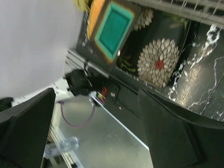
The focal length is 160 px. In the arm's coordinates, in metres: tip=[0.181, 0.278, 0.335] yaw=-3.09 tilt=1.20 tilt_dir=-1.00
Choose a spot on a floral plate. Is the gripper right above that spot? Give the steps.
Floral plate: at (157, 63)
Where the gripper would land: (215, 85)
Offset right in the image ≈ -0.128 m
Offset up in the image ≈ 0.060 m
Image right, in the arm's axes = (cos(yaw), sin(yaw)) = (cos(-3.09), sin(-3.09)) = (-0.999, -0.052)
Image up, in the arm's axes = (-sin(yaw), cos(yaw)) = (0.052, -0.999)
Move = offset right × image right + offset up × image up = -0.128 × (-0.999, -0.052) + 0.060 × (0.052, -0.999) = (0.131, -0.053) m
Goal = tip + move = (0.181, 0.278) + (0.131, -0.053) = (0.312, 0.225) m
Distance to move = √(0.131² + (-0.053)²) = 0.141 m
Lined up (within 0.02 m)? 0.141 ≥ 0.02, so no
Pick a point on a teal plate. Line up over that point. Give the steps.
Teal plate: at (114, 26)
Where the gripper would land: (215, 85)
Offset right in the image ≈ -0.260 m
Offset up in the image ≈ 0.195 m
Image right, in the arm's axes = (cos(yaw), sin(yaw)) = (cos(-3.09), sin(-3.09)) = (-0.999, -0.052)
Image up, in the arm's axes = (-sin(yaw), cos(yaw)) = (0.052, -0.999)
Move = offset right × image right + offset up × image up = -0.260 × (-0.999, -0.052) + 0.195 × (0.052, -0.999) = (0.270, -0.181) m
Goal = tip + move = (0.181, 0.278) + (0.270, -0.181) = (0.451, 0.097) m
Distance to move = √(0.270² + (-0.181)²) = 0.325 m
Already lined up (within 0.02 m)? 0.325 ≥ 0.02, so no
